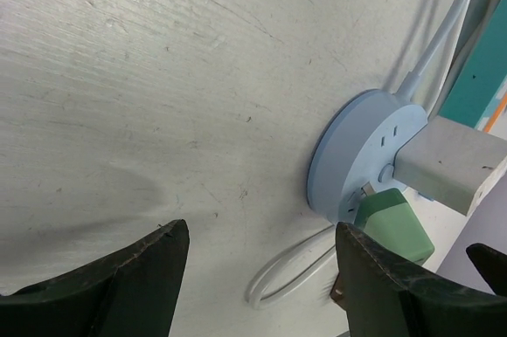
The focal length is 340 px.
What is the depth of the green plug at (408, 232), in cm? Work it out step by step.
Real size ~ 4.7 cm
Opposite edges: (365, 199), (433, 251)
Size in the image = sqrt((433 - 365)**2 + (251 - 199)**2) = 86 px
Depth = focal length * real size / size in the image = 340 * 4.7 / 86 = 18.6 cm
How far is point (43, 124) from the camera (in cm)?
11.3
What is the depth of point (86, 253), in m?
0.147
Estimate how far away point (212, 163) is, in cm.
17.0
